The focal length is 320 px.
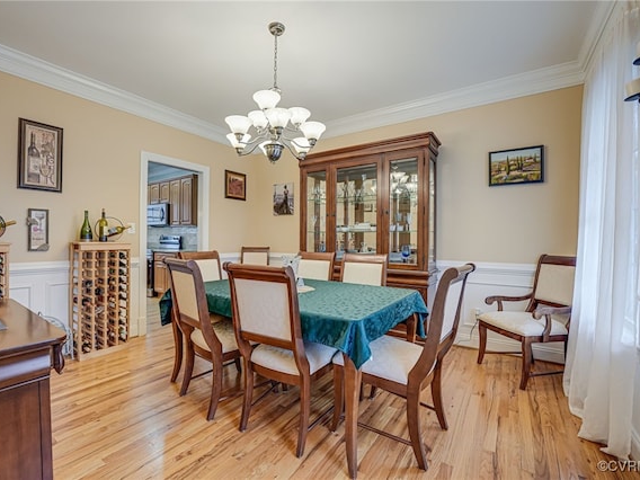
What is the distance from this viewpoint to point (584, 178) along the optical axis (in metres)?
2.40

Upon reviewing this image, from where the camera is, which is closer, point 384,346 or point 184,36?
point 384,346

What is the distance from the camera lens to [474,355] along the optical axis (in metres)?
3.11

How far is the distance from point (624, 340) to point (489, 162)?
2.00 metres

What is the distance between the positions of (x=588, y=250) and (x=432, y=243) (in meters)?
1.31

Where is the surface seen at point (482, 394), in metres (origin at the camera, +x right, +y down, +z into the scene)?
(1.15, 1.10, 2.34)

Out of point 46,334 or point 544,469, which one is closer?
point 46,334

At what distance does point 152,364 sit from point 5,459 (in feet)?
6.59

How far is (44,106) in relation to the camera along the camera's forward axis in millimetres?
2761

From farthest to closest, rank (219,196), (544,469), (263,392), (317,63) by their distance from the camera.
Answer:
(219,196) → (317,63) → (263,392) → (544,469)

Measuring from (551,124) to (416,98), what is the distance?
126 centimetres

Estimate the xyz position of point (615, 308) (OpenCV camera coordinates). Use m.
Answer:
(1.54, 0.36, 1.74)

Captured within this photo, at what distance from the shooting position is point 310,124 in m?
2.28

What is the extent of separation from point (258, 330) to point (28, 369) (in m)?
0.97

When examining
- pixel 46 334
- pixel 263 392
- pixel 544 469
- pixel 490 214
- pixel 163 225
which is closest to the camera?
pixel 46 334

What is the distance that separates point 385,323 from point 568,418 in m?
1.37

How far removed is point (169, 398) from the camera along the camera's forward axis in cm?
218

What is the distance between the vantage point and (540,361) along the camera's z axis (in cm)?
300

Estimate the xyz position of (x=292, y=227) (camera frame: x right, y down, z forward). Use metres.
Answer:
(-0.40, -0.18, 4.55)

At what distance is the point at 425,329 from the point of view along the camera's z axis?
2.35 m

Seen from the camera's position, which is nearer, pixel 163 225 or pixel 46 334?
pixel 46 334

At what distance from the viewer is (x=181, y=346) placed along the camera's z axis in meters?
2.39

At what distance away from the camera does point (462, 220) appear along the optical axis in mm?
3375
